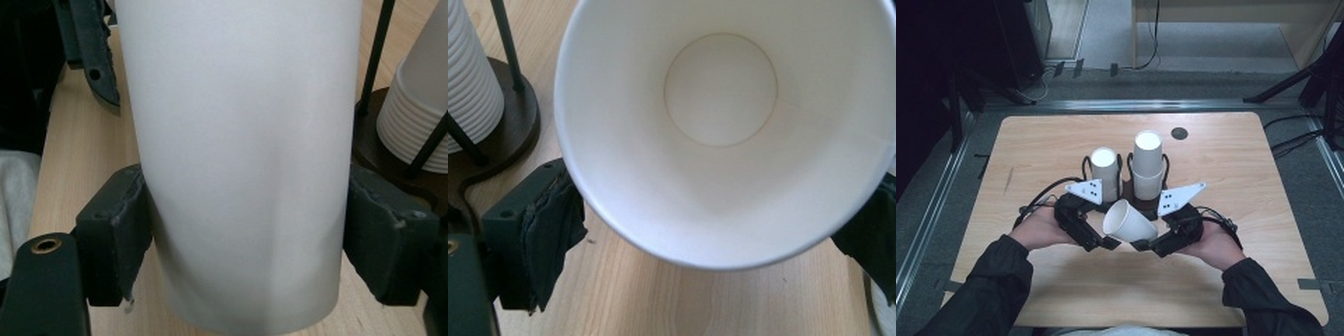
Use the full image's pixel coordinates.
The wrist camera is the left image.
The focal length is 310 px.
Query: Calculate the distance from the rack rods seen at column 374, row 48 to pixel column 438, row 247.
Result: As the crow flies, the rack rods seen at column 374, row 48 to pixel column 438, row 247 is 17.2 centimetres.
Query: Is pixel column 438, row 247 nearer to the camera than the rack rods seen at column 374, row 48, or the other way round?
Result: Between the rack rods seen at column 374, row 48 and pixel column 438, row 247, the one closer to the camera is pixel column 438, row 247.
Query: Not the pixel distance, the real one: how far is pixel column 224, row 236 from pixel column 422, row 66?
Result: Measured point to point, pixel column 224, row 236 and pixel column 422, row 66 are 17.2 centimetres apart.
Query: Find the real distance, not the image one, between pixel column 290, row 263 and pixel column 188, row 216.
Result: In the real scene, pixel column 290, row 263 and pixel column 188, row 216 are separated by 2.8 centimetres, point to point.
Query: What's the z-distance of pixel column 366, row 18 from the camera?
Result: The distance between the lens and pixel column 366, row 18 is 35.2 centimetres.
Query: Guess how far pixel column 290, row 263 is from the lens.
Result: From the lens, pixel column 290, row 263 is about 7.7 centimetres away.
